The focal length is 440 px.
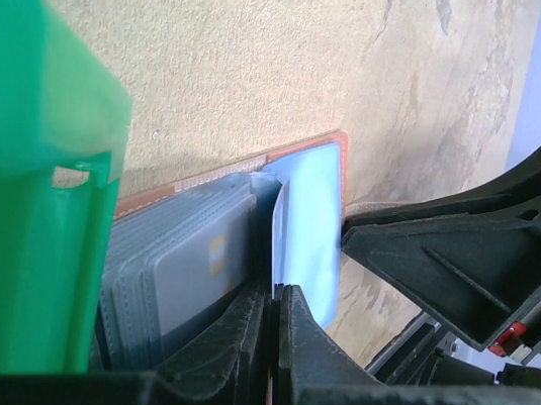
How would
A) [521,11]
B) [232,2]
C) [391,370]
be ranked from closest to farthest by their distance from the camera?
[232,2] → [391,370] → [521,11]

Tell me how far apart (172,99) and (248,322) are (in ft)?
0.216

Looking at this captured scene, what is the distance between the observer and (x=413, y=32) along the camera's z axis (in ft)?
0.797

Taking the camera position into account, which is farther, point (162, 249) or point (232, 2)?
point (232, 2)

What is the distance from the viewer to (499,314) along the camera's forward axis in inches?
7.64

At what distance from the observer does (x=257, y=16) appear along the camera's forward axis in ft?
0.475

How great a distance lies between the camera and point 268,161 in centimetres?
16.6

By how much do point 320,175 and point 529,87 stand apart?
1.741 feet

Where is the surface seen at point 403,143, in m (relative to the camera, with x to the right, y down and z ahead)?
(0.084, -0.037, 0.270)

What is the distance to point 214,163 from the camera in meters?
0.145

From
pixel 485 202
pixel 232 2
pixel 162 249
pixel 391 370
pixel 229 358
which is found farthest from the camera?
pixel 391 370

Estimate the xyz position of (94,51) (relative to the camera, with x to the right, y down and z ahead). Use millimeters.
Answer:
(-41, -35, 106)

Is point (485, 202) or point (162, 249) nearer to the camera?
point (162, 249)

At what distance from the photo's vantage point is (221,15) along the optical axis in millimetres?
133

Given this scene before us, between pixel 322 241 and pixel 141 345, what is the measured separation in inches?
4.32

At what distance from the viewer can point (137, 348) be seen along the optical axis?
105 millimetres

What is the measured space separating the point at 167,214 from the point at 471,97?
332 millimetres

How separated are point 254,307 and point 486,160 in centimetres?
44.5

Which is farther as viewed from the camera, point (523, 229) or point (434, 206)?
point (434, 206)

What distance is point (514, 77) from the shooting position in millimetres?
488

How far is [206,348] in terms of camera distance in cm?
8.7

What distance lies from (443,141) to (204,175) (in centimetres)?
24.9

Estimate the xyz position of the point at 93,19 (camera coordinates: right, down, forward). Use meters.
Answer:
(-0.040, -0.042, 0.104)
